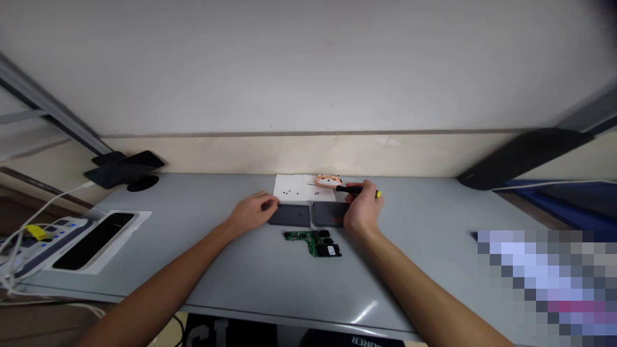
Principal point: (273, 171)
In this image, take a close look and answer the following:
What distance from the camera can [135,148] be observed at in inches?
17.83

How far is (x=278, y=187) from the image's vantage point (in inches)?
17.39

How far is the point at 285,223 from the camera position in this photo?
348 mm

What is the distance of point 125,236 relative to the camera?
1.153ft

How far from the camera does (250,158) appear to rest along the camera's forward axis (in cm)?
43.8

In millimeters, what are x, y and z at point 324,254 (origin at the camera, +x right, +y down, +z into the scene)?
(96, 210, 286)

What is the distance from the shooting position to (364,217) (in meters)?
0.260

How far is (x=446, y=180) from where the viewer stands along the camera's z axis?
0.441 metres

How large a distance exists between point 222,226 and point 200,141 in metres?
0.292

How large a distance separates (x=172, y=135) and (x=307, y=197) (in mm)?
429

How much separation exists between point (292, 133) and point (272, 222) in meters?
0.285

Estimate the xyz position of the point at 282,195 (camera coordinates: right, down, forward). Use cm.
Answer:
(2.3, 9.1, 41.7)

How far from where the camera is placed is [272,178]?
47.9 centimetres

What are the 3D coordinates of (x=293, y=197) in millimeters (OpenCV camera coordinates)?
(53, 98, 409)

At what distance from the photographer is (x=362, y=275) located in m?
0.255

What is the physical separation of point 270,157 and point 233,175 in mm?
167

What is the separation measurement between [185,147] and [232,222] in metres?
0.311
